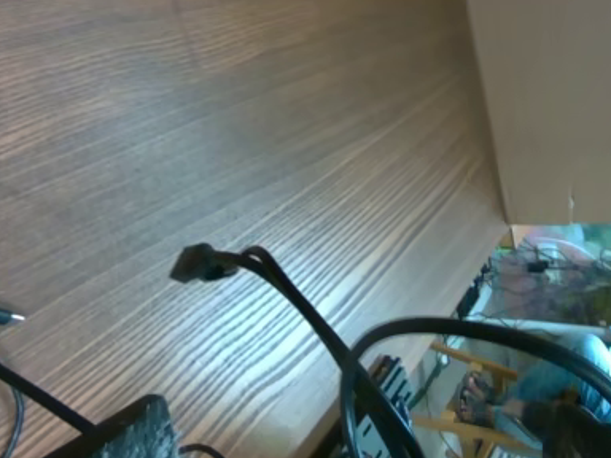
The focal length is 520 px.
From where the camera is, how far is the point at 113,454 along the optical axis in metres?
0.080

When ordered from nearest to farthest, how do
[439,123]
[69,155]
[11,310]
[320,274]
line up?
[11,310] → [69,155] → [320,274] → [439,123]

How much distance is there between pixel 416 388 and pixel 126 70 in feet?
1.532

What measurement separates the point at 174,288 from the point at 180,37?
17.9 cm

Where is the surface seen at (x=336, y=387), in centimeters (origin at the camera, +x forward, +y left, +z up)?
(52.3, -3.3, -16.2)

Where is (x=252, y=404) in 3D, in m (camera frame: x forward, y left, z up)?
(0.437, 0.044, -0.148)

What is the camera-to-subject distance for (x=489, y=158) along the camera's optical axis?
78.2 cm

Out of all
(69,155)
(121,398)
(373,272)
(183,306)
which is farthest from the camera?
(373,272)

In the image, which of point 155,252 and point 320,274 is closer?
point 155,252

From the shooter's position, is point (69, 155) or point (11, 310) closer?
point (11, 310)

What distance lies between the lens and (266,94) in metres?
0.442

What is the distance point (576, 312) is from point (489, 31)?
2.186 metres

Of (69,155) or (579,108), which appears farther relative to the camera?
(579,108)

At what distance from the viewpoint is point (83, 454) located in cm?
7.3

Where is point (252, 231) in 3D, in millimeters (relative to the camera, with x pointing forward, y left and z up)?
(433, 42, -2)

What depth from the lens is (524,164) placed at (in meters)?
0.773

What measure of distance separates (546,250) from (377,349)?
6.923 feet

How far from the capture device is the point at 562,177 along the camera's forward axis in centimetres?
74.3

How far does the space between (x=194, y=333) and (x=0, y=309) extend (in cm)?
13.0

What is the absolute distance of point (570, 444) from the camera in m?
0.084

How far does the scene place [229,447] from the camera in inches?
16.55

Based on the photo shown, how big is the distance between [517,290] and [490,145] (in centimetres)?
203.5

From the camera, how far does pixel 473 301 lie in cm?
249.9
